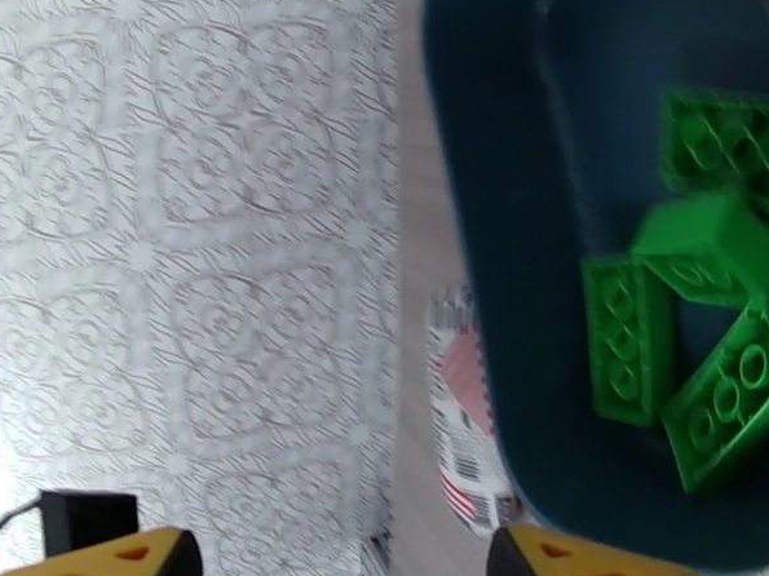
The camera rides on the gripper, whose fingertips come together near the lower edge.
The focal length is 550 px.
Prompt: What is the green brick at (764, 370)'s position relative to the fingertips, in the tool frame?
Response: 123 millimeters to the right; 5 millimeters up; 43 millimeters forward

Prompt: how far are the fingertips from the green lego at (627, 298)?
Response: Approximately 154 millimeters

